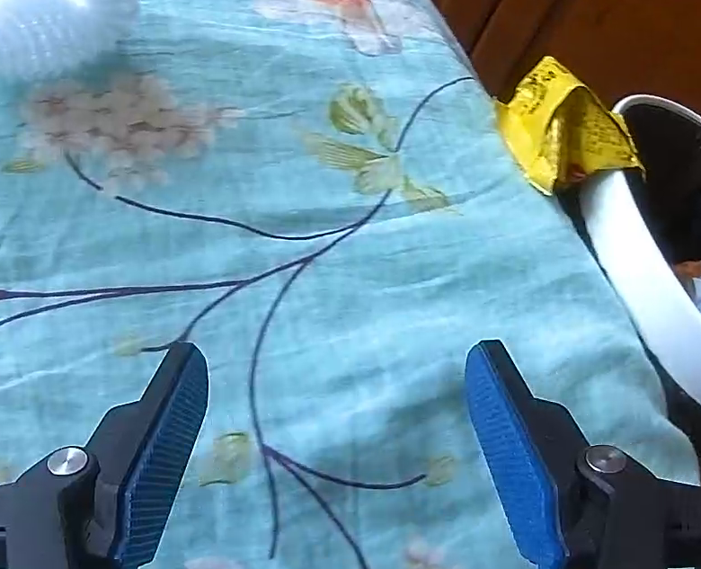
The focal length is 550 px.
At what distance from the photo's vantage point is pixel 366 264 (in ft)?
0.65

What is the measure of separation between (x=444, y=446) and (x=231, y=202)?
0.11 metres

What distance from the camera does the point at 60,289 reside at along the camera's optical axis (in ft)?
0.52

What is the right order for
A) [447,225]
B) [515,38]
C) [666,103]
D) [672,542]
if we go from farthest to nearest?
1. [515,38]
2. [666,103]
3. [447,225]
4. [672,542]

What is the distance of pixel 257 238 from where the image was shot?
19.1cm

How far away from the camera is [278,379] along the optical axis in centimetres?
16.8

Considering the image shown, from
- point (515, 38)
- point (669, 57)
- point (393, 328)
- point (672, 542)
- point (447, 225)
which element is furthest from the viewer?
point (515, 38)

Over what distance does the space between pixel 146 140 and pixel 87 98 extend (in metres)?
0.03

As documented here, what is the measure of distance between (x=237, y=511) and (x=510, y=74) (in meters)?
0.74

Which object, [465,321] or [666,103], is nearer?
[465,321]

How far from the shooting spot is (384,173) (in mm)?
225

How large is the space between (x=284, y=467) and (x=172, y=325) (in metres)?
0.05

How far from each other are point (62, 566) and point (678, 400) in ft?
0.77

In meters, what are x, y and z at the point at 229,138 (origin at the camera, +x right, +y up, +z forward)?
(-0.047, 0.055, 0.210)

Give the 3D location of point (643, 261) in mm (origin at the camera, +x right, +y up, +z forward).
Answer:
(120, 6, 211)

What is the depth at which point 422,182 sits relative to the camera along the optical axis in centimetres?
22.9

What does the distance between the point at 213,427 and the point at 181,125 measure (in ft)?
0.38

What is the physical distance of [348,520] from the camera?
15.3 centimetres

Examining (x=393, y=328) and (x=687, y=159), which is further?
(x=687, y=159)

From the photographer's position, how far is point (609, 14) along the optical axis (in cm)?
61.3

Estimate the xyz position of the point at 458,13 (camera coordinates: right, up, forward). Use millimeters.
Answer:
(154, 371, 713)

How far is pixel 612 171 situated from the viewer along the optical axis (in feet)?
0.76

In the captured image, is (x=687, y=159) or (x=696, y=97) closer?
(x=687, y=159)
